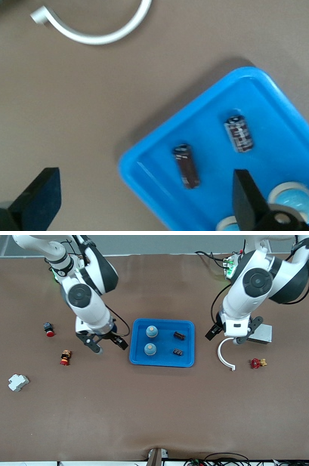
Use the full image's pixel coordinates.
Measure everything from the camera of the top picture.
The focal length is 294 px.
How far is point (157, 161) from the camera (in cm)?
46.4
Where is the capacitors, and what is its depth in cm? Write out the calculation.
Location: (186, 165)
Edge pixels: (180, 145), (194, 188)
Size in pixels = √((194 − 180)² + (188 − 145)²) = 45 px
Actual size ≈ 6.8 cm
Depth = focal length × actual size / size in pixels = 294 × 6.8 / 45 = 44.4 cm
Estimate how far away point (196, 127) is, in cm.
44.3
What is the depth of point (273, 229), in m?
0.098
